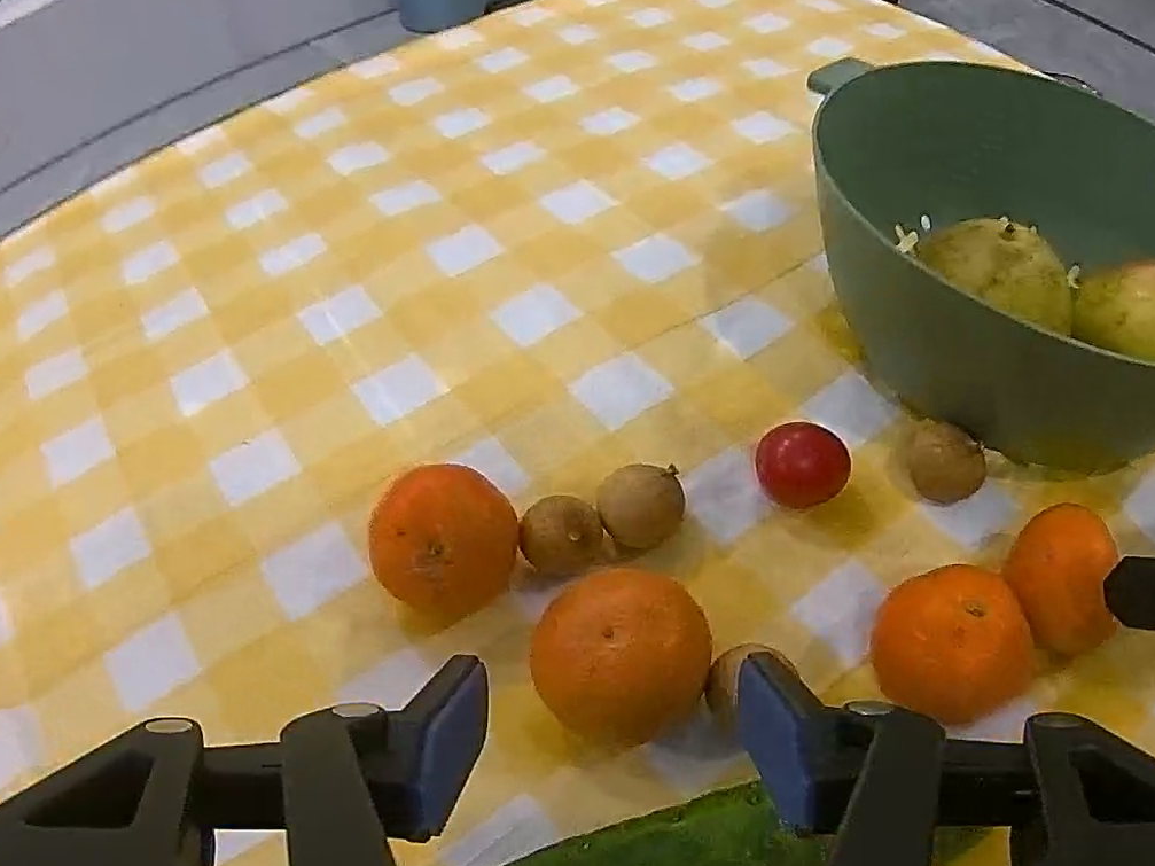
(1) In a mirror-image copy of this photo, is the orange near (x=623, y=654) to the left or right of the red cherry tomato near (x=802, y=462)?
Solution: right
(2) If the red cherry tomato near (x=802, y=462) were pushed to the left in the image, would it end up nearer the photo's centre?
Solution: yes
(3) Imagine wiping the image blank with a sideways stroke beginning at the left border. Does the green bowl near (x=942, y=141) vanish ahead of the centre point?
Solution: no
